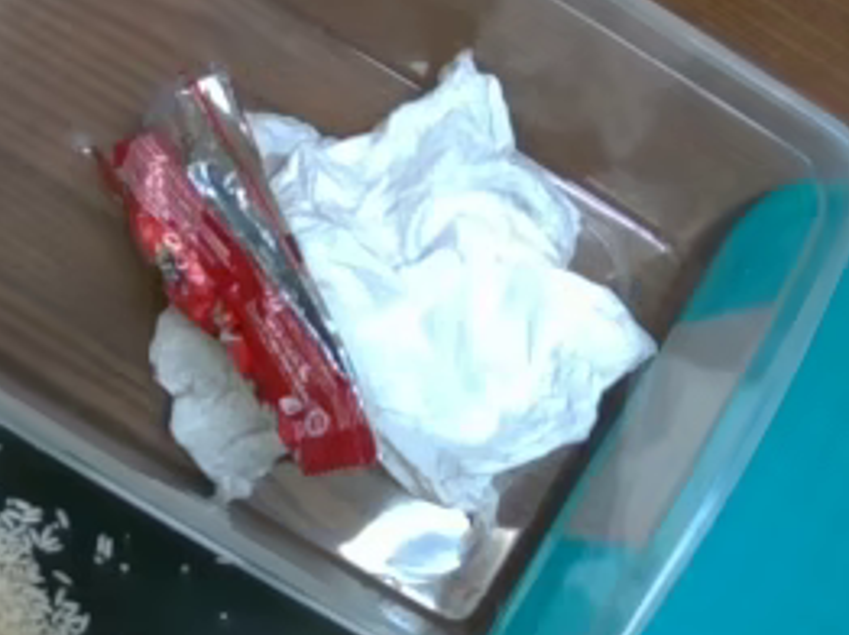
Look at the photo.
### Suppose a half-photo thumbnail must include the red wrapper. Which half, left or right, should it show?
left

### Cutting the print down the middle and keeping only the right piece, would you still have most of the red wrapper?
no

